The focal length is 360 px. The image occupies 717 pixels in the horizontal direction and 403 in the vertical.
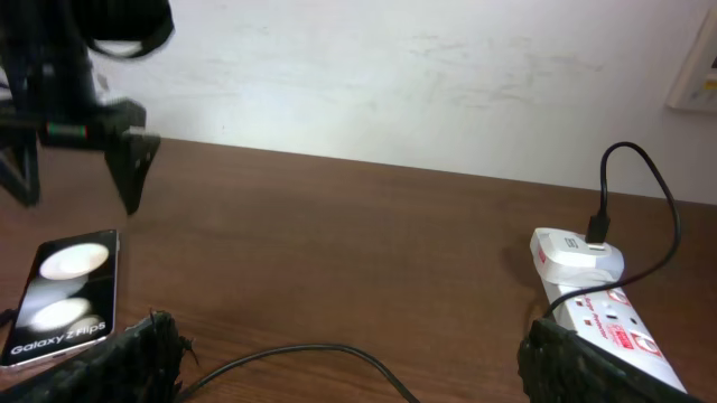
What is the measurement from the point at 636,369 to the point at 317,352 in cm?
25.8

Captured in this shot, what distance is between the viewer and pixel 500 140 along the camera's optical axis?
586 millimetres

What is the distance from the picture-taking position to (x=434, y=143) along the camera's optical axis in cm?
60.8

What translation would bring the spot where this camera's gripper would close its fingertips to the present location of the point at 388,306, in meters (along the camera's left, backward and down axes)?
(-0.031, -0.248, 0.065)

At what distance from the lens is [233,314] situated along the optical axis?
0.324 m

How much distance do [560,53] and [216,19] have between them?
0.525 m

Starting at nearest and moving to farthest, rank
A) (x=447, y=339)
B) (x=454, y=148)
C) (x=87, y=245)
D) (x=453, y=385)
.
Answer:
(x=453, y=385), (x=447, y=339), (x=87, y=245), (x=454, y=148)

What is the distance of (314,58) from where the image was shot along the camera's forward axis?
1.900 feet

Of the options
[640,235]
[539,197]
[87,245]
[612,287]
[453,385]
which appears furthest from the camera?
[539,197]

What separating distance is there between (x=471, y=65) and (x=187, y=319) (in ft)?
1.634

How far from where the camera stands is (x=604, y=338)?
0.287 metres

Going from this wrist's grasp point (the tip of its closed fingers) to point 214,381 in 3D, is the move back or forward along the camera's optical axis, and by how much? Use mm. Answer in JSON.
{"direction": "forward", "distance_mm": 171}

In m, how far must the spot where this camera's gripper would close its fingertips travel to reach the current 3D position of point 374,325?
0.239

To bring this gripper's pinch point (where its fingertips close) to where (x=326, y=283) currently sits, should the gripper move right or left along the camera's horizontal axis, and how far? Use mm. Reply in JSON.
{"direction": "left", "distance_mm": 28}

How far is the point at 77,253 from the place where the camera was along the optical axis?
0.378m

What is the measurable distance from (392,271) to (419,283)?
0.032 meters

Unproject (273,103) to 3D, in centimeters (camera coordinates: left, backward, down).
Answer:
(14.0, -62.5, -16.6)

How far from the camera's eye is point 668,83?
1.666 feet

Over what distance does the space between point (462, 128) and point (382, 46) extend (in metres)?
0.180

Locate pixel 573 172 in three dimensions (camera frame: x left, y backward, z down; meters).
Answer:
(-0.355, -0.589, -0.044)

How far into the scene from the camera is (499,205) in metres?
0.529

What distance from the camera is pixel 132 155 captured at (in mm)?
317

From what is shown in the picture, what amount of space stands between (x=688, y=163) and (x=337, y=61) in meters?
0.563

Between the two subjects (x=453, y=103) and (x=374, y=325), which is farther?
(x=453, y=103)

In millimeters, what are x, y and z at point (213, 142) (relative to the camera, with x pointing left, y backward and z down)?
(266, -680, -108)

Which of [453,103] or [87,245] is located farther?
[453,103]
